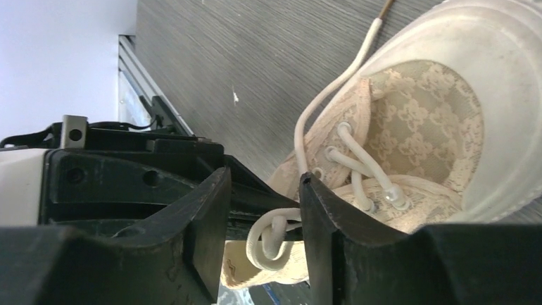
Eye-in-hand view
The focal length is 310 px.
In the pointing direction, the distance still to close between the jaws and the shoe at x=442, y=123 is 10 mm.
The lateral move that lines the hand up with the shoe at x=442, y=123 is 80 mm right.
